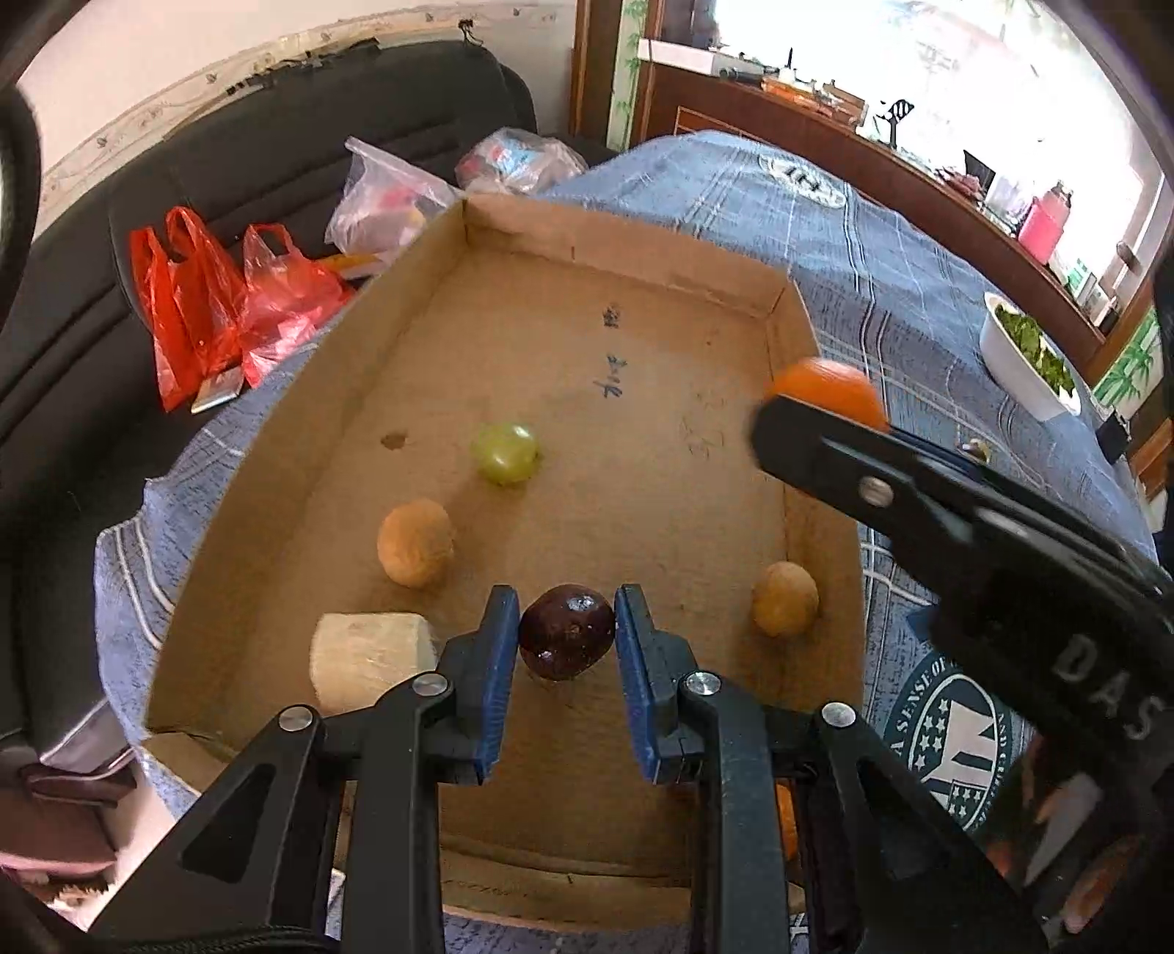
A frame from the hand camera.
[request] How must the green grape at pixel [503, 448] translate in the camera frame (left/right, up/down, forward/back) to arrive where the dark purple grape at pixel [569, 627] is? Use meters.
[reply] right 0.022 m, down 0.051 m, back 0.039 m
[request] The dark purple grape at pixel [569, 627] is fixed in place. Closer to the camera or farther from it: which way does the cardboard tray at pixel [633, 343] have to go to reach it?
[reply] closer
[request] Is the green grape at pixel [503, 448] too wide for gripper fingers that max out at 0.01 m? (Y/N)
[reply] Y
